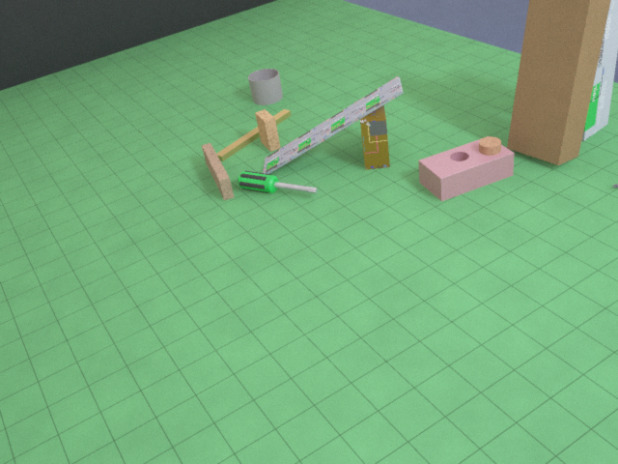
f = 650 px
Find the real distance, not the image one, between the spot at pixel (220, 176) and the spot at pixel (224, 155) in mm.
112 mm

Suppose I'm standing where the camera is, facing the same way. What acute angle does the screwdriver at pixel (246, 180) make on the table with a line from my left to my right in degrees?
27°

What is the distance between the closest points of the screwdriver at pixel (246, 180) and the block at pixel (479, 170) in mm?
135 mm

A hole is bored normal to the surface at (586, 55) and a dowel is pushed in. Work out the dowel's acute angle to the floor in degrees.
0°

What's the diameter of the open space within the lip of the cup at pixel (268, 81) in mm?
52 mm

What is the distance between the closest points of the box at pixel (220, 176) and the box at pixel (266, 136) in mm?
80 mm

